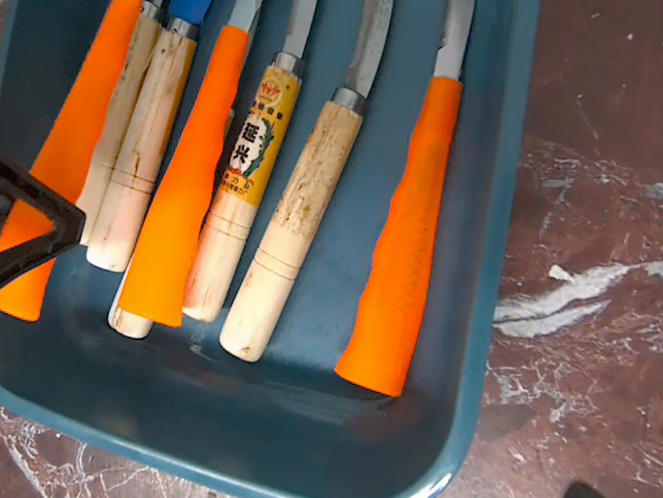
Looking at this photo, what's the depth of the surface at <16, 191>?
About 200 mm.
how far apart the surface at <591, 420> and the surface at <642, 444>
About 21 mm.
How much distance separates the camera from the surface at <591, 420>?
About 286 mm.
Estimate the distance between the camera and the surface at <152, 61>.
About 313 mm.
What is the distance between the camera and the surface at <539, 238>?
About 292 mm.
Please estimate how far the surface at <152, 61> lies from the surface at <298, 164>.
About 105 mm.
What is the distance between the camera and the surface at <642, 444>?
About 282 mm.
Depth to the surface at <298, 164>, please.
About 294 mm.
